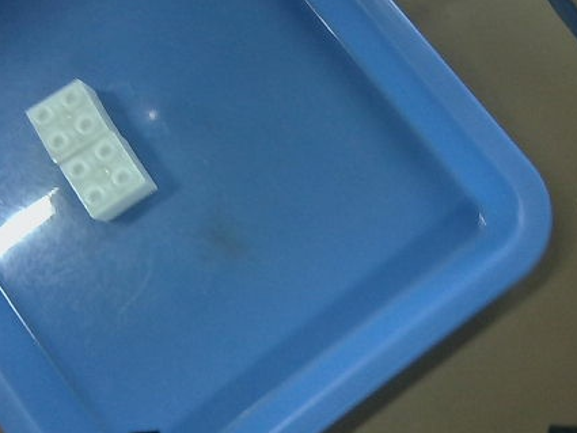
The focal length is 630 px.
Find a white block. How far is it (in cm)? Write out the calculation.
Pixel: (109, 181)
Endpoints: (53, 94), (127, 208)
Size in the image = √((127 − 53)² + (208 − 94)²) = 136 px
Physical size ≈ 6.8 cm
Distance = focal length × physical size ÷ size in the image = 630 × 6.8 ÷ 136 = 31.5 cm
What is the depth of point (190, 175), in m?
0.33
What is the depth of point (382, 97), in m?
0.32
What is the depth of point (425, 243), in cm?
31.2
